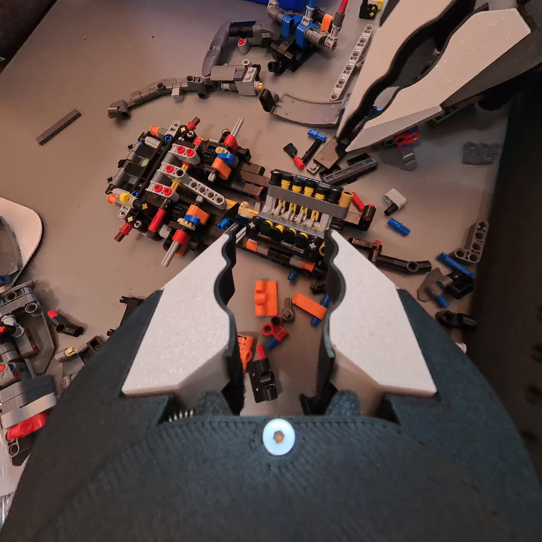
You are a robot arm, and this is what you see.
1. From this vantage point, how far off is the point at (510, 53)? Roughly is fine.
11 centimeters
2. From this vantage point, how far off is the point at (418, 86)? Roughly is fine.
14 centimeters
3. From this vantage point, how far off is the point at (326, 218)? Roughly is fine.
16 centimeters
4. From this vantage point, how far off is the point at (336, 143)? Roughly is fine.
19 centimeters
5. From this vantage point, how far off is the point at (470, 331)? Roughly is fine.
15 centimeters
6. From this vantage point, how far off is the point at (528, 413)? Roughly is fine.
13 centimeters
